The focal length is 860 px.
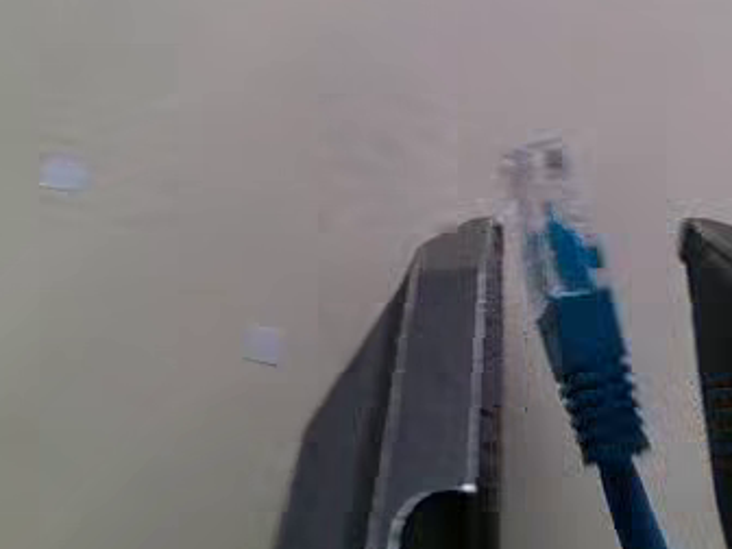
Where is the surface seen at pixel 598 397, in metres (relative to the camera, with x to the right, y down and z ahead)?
(0.024, 0.013, 0.088)

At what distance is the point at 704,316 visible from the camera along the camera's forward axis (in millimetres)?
91

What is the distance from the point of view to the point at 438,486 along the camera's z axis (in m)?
0.061

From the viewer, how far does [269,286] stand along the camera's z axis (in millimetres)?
115

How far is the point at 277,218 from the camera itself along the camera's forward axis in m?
0.119

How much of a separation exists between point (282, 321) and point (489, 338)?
0.044 metres

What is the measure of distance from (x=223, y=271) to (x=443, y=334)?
0.049 m

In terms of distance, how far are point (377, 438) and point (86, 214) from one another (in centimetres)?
6.6

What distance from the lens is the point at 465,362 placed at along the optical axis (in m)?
0.070

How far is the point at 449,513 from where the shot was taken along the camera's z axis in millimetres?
62

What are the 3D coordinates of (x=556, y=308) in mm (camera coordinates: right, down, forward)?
(19, 3, 86)

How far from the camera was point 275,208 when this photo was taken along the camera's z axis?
4.71 inches

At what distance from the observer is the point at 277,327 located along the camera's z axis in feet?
0.370

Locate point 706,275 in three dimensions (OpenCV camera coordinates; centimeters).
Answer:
(3.6, 0.0, 8.9)

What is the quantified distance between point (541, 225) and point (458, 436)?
0.133 ft

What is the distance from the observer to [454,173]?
0.125 metres

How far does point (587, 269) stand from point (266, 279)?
0.146 feet

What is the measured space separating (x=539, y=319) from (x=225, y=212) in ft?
0.156
